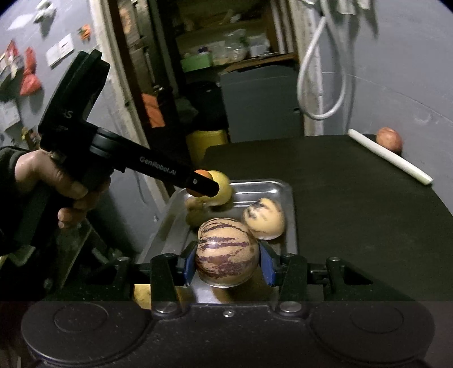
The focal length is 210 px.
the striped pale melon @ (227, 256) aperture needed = 38 mm
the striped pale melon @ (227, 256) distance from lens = 118 mm
